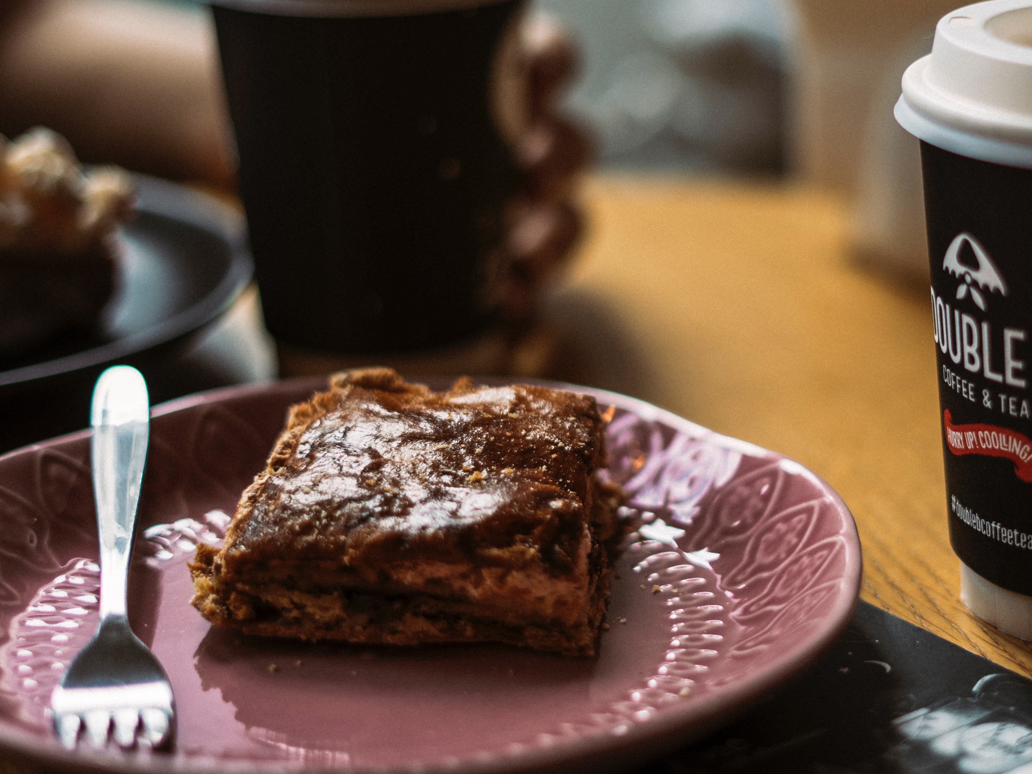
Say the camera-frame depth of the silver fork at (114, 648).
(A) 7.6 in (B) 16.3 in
(B) 16.3 in
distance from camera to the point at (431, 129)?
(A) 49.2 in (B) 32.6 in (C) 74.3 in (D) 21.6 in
(D) 21.6 in
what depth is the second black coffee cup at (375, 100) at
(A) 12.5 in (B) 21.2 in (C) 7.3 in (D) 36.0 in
(B) 21.2 in
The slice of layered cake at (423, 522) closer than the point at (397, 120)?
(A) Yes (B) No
(A) Yes
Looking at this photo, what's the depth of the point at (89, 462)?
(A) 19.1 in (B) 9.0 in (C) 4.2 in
(A) 19.1 in
